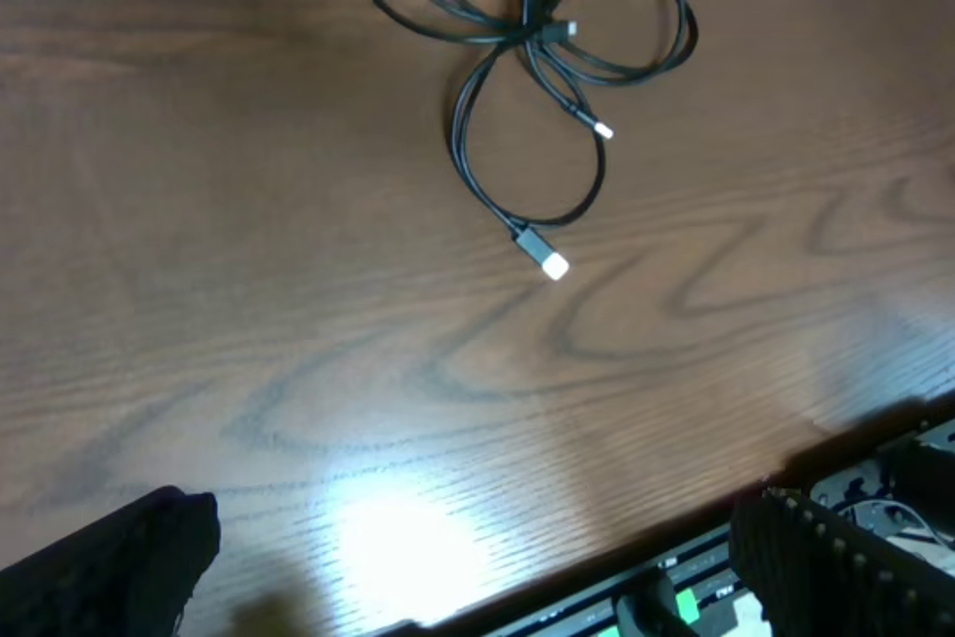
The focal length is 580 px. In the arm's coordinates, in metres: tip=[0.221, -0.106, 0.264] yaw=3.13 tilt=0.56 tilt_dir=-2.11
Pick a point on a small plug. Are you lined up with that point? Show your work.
Small plug: at (531, 241)
Where the gripper would land: (342, 378)
Error right in the picture ≈ 0.123 m
Error up in the picture ≈ 0.091 m
Picture right, in the arm's axes = (cos(yaw), sin(yaw)) = (cos(3.13), sin(3.13)) = (-1.000, 0.012)
Picture up, in the arm's axes = (-sin(yaw), cos(yaw)) = (-0.012, -1.000)
Move = error right × picture right + error up × picture up = 0.123 × (-1.000, 0.012) + 0.091 × (-0.012, -1.000) = (-0.124, -0.090) m
New position = tip + move = (0.221, -0.106) + (-0.124, -0.090) = (0.097, -0.196) m
Length of the move = √((-0.124)² + (-0.090)²) = 0.153 m
Lined up (within 0.02 m)? 0.153 ≥ 0.02, so no
